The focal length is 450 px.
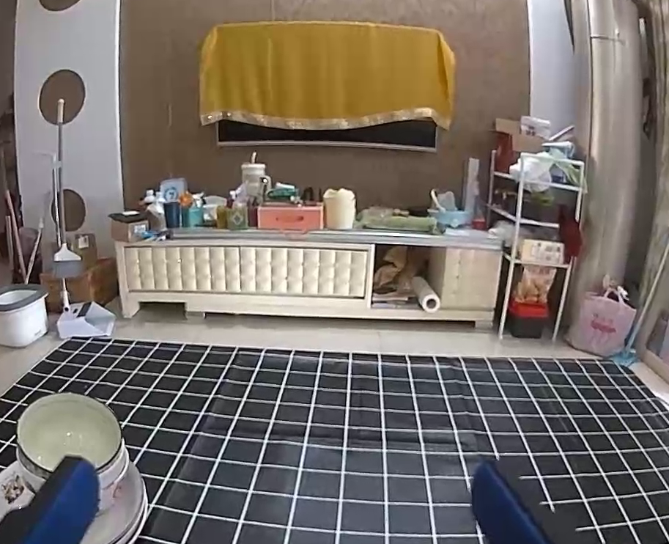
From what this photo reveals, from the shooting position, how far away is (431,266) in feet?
7.082

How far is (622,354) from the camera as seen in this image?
70.29 inches

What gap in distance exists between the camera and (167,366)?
711 millimetres

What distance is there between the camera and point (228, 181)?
2163 mm

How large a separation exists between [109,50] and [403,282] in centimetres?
193.5

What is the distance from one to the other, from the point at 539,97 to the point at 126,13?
2.182 metres

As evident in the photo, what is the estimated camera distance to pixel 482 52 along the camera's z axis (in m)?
1.993

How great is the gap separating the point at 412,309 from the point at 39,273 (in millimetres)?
1953

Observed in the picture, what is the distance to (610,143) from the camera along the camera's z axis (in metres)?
1.742

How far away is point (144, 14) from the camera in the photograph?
1.925 meters

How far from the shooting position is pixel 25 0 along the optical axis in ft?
5.895

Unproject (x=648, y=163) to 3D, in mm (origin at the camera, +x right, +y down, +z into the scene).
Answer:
(1552, -585, 1765)

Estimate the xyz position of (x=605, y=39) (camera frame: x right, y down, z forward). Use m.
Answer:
(1.287, -1.122, 1.613)

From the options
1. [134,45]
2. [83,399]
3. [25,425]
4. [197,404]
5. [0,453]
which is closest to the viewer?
[25,425]

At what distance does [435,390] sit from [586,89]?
188.3cm

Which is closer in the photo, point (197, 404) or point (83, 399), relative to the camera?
point (83, 399)

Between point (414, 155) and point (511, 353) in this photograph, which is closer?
point (511, 353)

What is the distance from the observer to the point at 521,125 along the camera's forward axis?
2.007m

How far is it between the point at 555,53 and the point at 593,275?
1.166m

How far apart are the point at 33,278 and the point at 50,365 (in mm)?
1759

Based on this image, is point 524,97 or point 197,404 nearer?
point 197,404

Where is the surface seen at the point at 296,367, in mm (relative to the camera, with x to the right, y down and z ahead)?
(-63, 160, 736)

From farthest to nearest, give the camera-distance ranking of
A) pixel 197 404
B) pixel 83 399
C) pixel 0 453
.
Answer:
pixel 197 404
pixel 0 453
pixel 83 399
